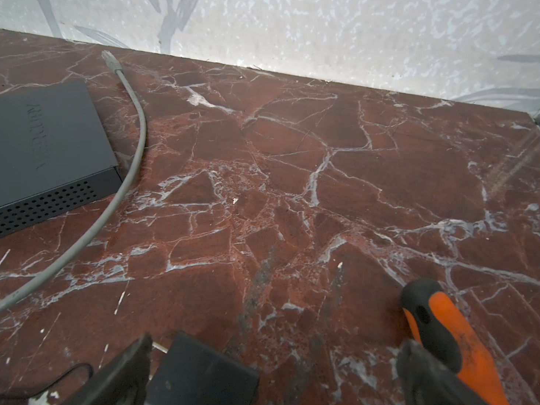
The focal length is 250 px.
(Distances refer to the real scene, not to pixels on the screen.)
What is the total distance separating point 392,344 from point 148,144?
0.895ft

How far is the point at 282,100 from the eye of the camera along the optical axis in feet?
1.08

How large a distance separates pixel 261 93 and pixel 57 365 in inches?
12.55

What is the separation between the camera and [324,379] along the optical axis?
144 millimetres

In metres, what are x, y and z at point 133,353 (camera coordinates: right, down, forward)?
(-0.046, 0.048, 0.083)

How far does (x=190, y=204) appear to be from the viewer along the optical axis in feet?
0.72

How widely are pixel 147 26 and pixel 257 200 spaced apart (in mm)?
375

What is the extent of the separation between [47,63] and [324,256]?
0.45m

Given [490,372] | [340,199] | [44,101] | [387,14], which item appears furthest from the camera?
[387,14]

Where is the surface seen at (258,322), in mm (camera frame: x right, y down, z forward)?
(-7, 74, 162)

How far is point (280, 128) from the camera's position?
0.957ft

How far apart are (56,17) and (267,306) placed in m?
0.57

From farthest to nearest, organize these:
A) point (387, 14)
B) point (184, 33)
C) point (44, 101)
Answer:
point (184, 33) → point (387, 14) → point (44, 101)

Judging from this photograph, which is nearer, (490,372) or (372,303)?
(490,372)

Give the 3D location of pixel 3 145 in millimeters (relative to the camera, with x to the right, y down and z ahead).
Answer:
(-231, -46, 218)

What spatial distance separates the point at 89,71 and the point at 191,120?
18.9 centimetres

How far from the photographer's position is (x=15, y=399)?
132 mm

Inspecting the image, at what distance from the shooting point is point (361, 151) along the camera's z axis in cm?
27.4

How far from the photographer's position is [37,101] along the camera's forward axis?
25.8 centimetres

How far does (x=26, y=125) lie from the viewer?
235mm

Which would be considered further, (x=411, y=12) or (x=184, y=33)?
(x=184, y=33)

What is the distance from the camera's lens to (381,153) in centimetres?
27.3

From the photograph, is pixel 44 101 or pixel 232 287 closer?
pixel 232 287
